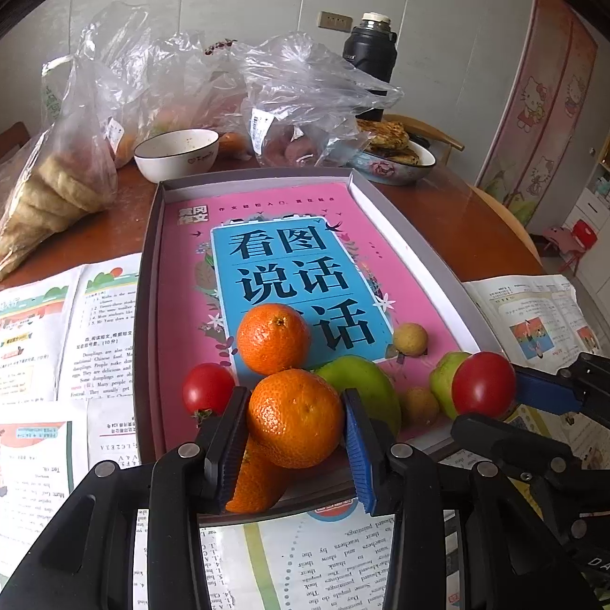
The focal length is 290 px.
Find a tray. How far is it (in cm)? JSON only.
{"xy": [324, 210], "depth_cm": 29.3}
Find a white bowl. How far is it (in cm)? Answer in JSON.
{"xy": [175, 145], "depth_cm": 33.8}
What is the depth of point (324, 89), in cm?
27.4
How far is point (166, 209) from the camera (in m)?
0.27
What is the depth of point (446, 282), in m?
0.21
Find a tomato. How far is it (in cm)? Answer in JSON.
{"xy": [483, 386], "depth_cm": 9.7}
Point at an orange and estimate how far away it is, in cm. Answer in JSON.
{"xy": [295, 414], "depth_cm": 9.8}
